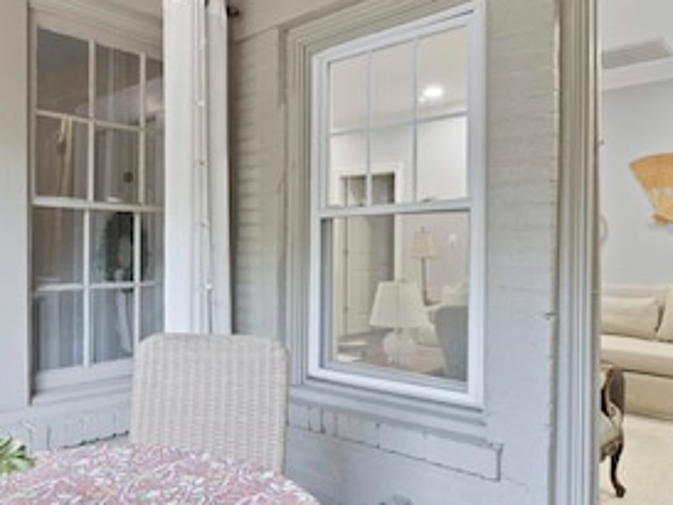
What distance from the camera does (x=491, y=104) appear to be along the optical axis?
2305 mm

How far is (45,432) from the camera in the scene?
7.78ft

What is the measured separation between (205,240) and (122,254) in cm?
43

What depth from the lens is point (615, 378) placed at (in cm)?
311

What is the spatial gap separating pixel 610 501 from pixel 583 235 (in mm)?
1676

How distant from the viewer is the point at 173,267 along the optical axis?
2.70m

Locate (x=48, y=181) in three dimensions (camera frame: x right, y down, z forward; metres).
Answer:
(-1.26, -0.31, 2.54)

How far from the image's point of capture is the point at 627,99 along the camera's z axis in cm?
588

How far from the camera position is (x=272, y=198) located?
9.78 feet

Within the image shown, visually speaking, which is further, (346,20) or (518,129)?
(346,20)

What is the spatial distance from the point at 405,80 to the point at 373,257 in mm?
773

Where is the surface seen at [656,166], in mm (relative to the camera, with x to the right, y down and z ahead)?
(2763, -741, 5763)

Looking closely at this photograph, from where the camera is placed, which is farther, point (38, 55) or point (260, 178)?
point (260, 178)

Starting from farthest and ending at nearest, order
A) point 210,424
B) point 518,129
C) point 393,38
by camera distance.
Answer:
point 393,38
point 518,129
point 210,424

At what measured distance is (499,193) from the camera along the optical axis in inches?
90.0

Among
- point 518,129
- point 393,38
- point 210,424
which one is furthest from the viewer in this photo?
point 393,38

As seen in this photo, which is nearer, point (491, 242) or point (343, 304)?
point (491, 242)

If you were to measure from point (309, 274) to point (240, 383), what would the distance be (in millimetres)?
1066

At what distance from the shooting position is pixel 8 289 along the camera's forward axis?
2.30 meters

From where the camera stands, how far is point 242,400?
6.24ft

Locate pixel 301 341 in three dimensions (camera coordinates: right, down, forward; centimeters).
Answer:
(-19, 43, 293)

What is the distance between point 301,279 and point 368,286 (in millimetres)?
338

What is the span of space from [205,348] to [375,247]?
1065 millimetres
